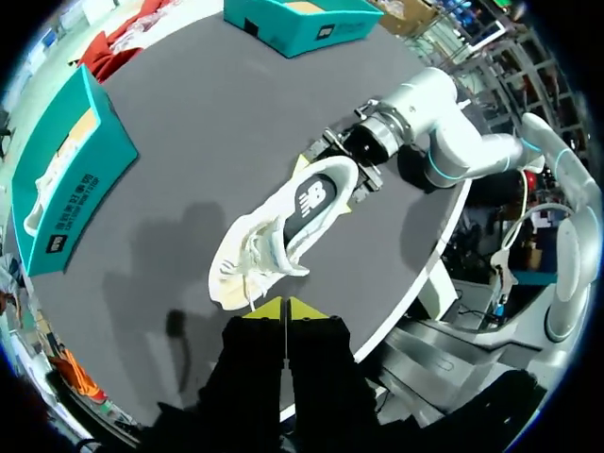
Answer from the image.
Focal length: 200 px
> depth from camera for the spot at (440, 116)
24.9cm
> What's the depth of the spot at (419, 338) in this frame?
50.5cm
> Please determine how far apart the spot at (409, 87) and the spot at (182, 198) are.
45.3cm
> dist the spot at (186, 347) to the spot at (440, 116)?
64.8cm
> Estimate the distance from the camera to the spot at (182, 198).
31.1cm
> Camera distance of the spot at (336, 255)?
36.8cm
